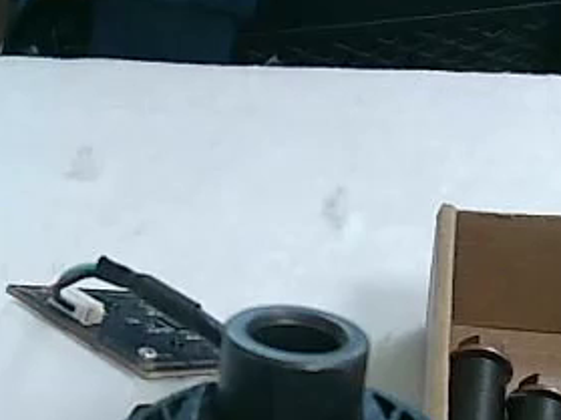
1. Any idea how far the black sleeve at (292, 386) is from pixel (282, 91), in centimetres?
33.5 cm.
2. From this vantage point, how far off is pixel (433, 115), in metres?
0.421 m.
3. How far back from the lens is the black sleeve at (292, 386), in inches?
4.7 in.
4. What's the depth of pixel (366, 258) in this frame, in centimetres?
33.8 cm.
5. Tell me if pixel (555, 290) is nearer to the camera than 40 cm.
Yes.
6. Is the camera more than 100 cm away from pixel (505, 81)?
No.
